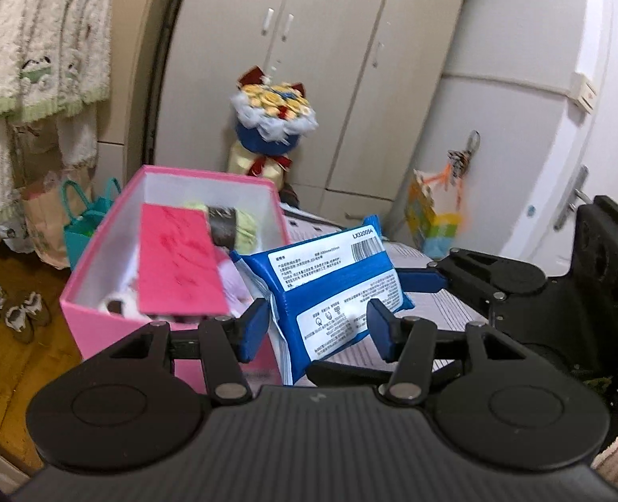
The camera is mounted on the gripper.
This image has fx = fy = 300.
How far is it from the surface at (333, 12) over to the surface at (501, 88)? 64.1 cm
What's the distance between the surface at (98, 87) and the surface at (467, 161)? 133.1 cm
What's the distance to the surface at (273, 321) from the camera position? 15.8 cm
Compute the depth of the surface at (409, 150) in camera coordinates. 119.5 cm
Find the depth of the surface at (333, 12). 80.0 cm
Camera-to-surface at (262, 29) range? 79.8 cm
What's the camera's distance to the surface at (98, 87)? 73.0 cm
